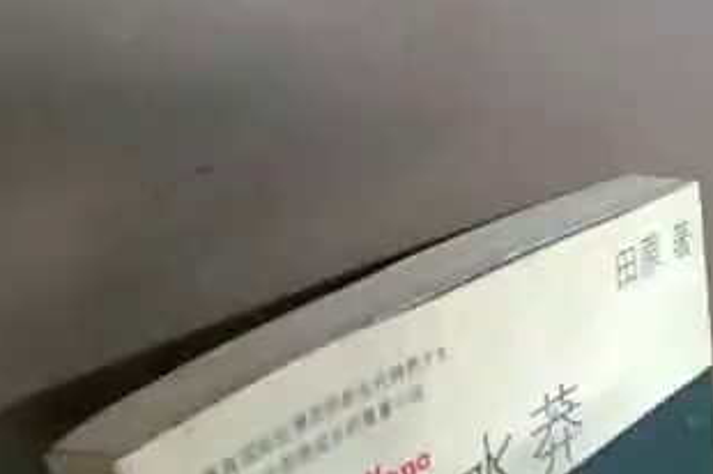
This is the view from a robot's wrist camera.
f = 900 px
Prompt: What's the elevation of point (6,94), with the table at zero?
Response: 0 cm

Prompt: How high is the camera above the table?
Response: 16 cm

